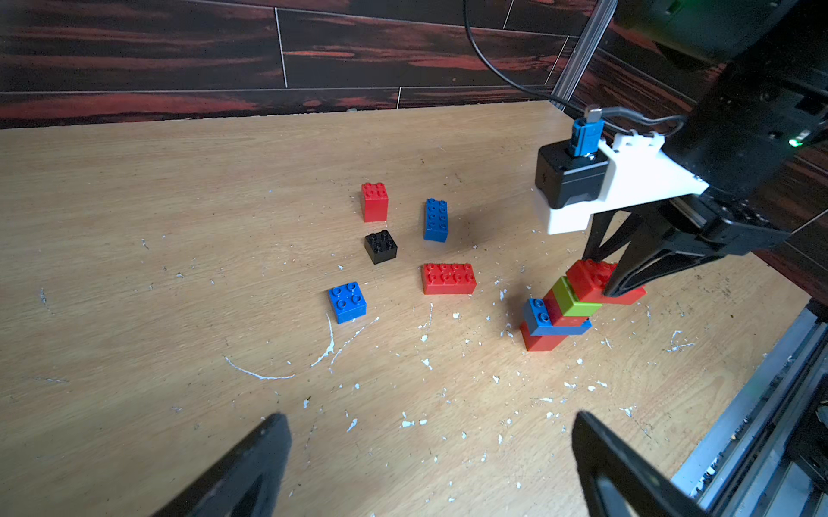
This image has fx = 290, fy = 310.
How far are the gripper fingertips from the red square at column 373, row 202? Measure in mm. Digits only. 322
